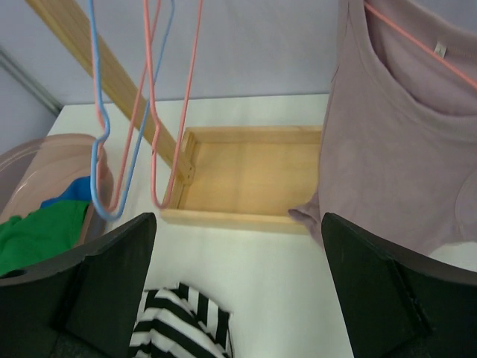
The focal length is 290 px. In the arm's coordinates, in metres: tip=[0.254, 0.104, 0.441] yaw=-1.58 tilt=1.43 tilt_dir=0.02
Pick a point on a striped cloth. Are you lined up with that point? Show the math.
Striped cloth: pixel (181, 324)
Where the gripper would land if lowered straight down: (293, 321)
Error right in the picture ≈ -0.185 m
Error up in the picture ≈ -0.004 m
Picture right, in the arm's axes = (cos(yaw), sin(yaw)) = (cos(-1.58), sin(-1.58)) = (-0.009, -1.000)
Picture up, in the arm's axes = (-sin(yaw), cos(yaw)) = (1.000, -0.009)
Move = error right * picture right + error up * picture up = -0.185 * (-0.009, -1.000) + (-0.004) * (1.000, -0.009) = (-0.002, 0.185) m
Goal = tip + move = (0.254, 0.104) + (-0.002, 0.185) = (0.252, 0.289) m
Distance to move = sqrt((-0.002)^2 + 0.185^2) = 0.185 m
Lined up (within 0.02 m)? 0.185 >= 0.02, so no
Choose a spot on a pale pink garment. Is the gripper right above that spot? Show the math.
Pale pink garment: pixel (398, 156)
Where the gripper would land if lowered straight down: (293, 321)
Error right in the picture ≈ 0.161 m
Error up in the picture ≈ 0.152 m
Picture right, in the arm's axes = (cos(yaw), sin(yaw)) = (cos(-1.58), sin(-1.58)) = (-0.009, -1.000)
Picture up, in the arm's axes = (-sin(yaw), cos(yaw)) = (1.000, -0.009)
Move = error right * picture right + error up * picture up = 0.161 * (-0.009, -1.000) + 0.152 * (1.000, -0.009) = (0.151, -0.162) m
Goal = tip + move = (0.254, 0.104) + (0.151, -0.162) = (0.405, -0.058) m
Distance to move = sqrt(0.151^2 + (-0.162)^2) = 0.221 m
Lined up (within 0.02 m)? 0.221 >= 0.02, so no
